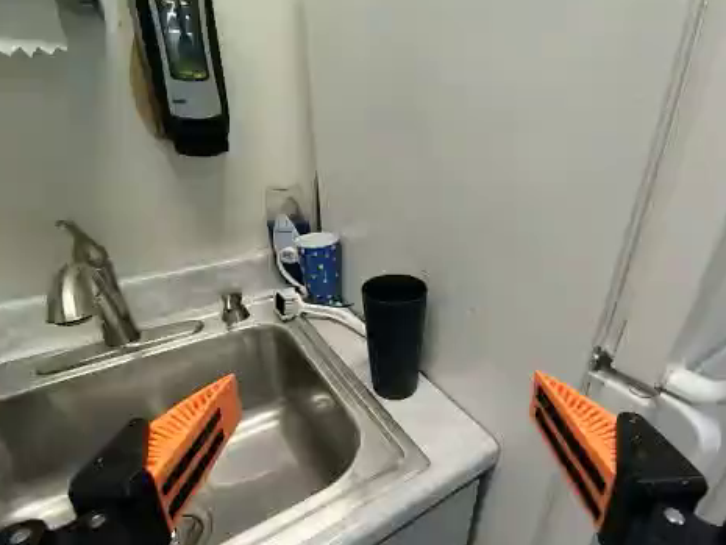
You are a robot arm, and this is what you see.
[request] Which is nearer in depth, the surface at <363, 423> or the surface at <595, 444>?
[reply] The surface at <595, 444>.
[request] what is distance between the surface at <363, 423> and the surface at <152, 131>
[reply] 61.2 cm.
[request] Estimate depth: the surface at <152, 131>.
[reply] 68.6 cm.
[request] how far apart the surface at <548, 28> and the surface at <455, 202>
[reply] 18.2 cm.
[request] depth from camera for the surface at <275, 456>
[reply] 67.4 cm.
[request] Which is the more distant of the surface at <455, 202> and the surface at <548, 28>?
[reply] The surface at <455, 202>.
